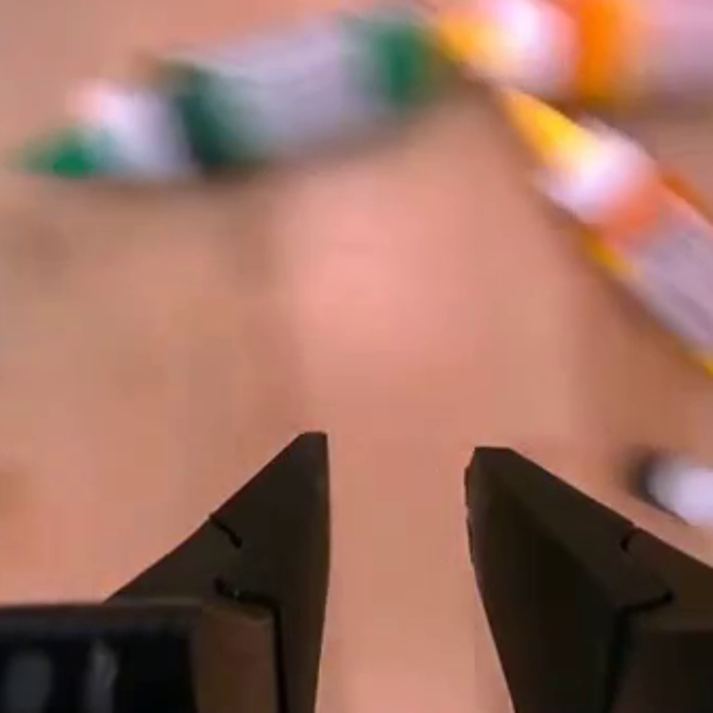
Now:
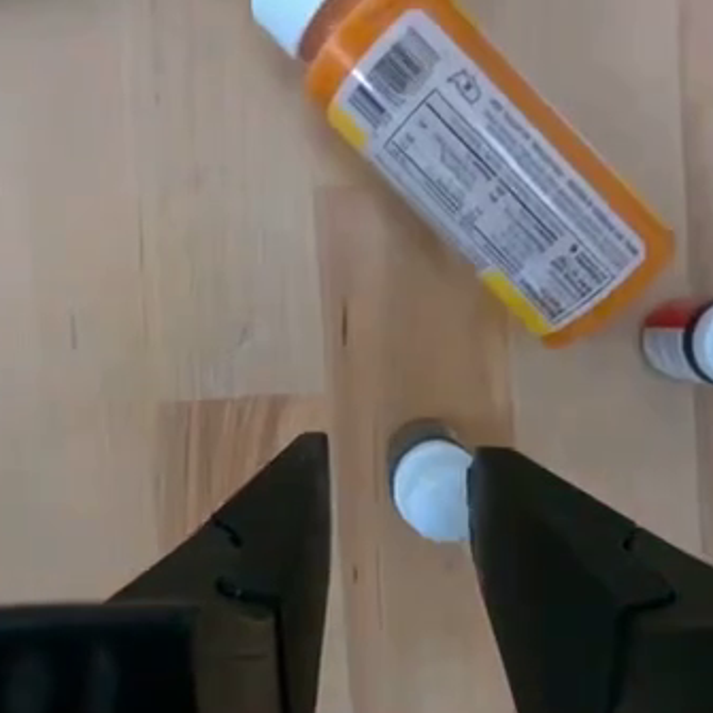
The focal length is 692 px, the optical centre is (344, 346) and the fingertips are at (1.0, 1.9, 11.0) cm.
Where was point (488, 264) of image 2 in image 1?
[712, 348]
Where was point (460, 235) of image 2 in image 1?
[696, 330]
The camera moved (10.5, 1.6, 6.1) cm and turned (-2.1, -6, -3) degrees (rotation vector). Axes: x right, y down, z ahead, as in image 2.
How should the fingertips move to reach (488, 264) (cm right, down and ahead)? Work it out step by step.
In image 1: (712, 348)
Lens distortion: small
Corrected for the turn = (712, 348) rotated by (2.1, 6, 3) degrees = (811, 344)
Shift in x = 811 - 488 = 323 px
Pixels from centre = 811 - 344 = 467 px
Depth = (focal length * move right - pixels from centre * move ahead) / shift = (692 * 10.5 - 467 * 6.1) / 323 = (7266 - 2848.7) / 323 = 4417.3 / 323 = 13.7 cm
Right of the camera = (x - centre x) * depth / focal length = (488 - 344) * 13.7 / 692 = 2.9 cm
Down from the camera = (y - centre y) * depth / focal length = (264 - 346) * 13.7 / 692 = -1.6 cm
Offset = (right, down, depth) - fingertips = (2.9, -1.6, 13.7) - (1.0, 1.9, 11.0) = (1.9, -3.5, 2.7) cm
Between the fingers? no
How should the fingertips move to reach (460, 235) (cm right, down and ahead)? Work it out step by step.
In image 1: (696, 330)
Lens distortion: small
Corrected for the turn = (696, 330) rotated by (2.1, 6, 3) degrees = (794, 324)
Shift in x = 794 - 460 = 334 px
Pixels from centre = 794 - 344 = 450 px
Depth = (focal length * move right - pixels from centre * move ahead) / shift = (692 * 10.5 - 450 * 6.1) / 334 = (7266 - 2745) / 334 = 4521 / 334 = 13.5 cm
Right of the camera = (x - centre x) * depth / focal length = (460 - 344) * 13.5 / 692 = 2.3 cm
Down from the camera = (y - centre y) * depth / focal length = (235 - 346) * 13.5 / 692 = -2.2 cm
Offset = (right, down, depth) - fingertips = (2.3, -2.2, 13.5) - (1.0, 1.9, 11.0) = (1.3, -4.1, 2.5) cm
Between the fingers? no
